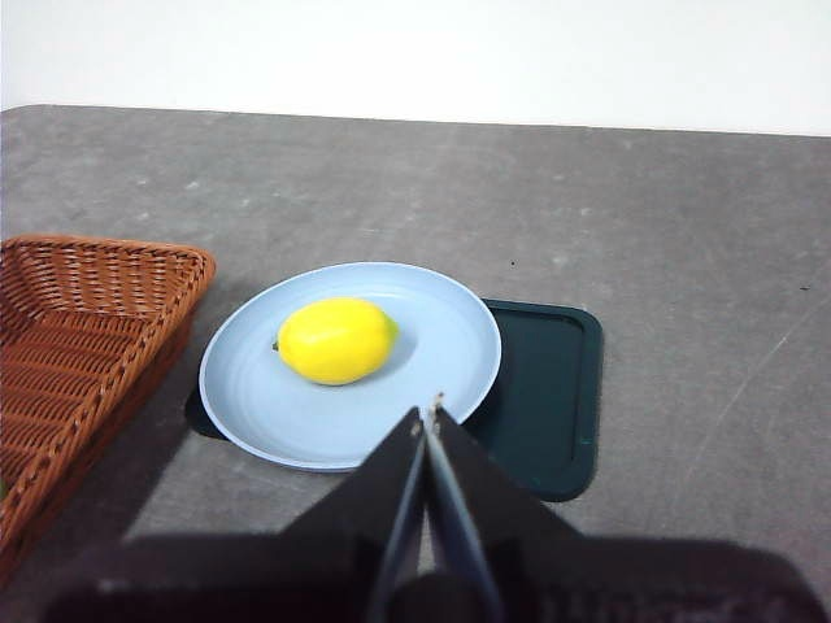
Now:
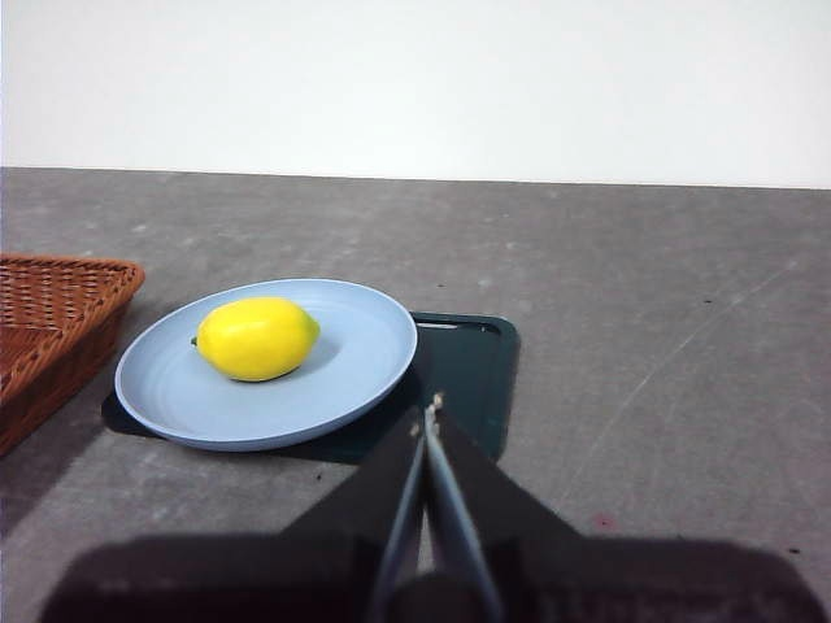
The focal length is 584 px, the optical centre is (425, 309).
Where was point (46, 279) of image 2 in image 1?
[113, 264]
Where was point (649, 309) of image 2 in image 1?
[742, 298]
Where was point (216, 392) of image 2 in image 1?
[297, 395]
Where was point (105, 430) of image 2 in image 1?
[192, 432]
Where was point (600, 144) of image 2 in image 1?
[683, 86]
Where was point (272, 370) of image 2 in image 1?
[354, 374]
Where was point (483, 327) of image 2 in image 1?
[564, 321]
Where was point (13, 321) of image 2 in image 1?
[83, 304]
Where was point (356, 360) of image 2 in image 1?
[435, 359]
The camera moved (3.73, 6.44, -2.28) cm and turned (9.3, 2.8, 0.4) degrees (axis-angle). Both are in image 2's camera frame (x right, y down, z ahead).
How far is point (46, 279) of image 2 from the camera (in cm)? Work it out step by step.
Same point in image 1: (113, 264)
Lens distortion: small
With the camera's turn undone = (113, 264) rotated by (-9.3, -2.8, -0.4) degrees = (75, 361)
Shift in y = 361 - 279 = 82 px
Pixels from centre = 361 - 309 = 52 px
Depth = (focal length · move down - pixels from centre · move ahead) / shift = (584 · 6.44 - 52 · (-2.28)) / 82 = (3760.96 - (-118.56)) / 82 = 3879.52 / 82 = 47.3 cm
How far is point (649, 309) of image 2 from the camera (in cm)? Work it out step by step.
Same point in image 1: (742, 298)
Lens distortion: small
With the camera's turn undone = (742, 298) rotated by (-9.3, -2.8, -0.4) degrees = (709, 390)
Shift in y = 390 - 309 = 81 px
Pixels from centre = 390 - 309 = 81 px
Depth = (focal length · move down - pixels from centre · move ahead) / shift = (584 · 6.44 - 81 · (-2.28)) / 81 = (3760.96 - (-184.68)) / 81 = 3945.64 / 81 = 48.7 cm
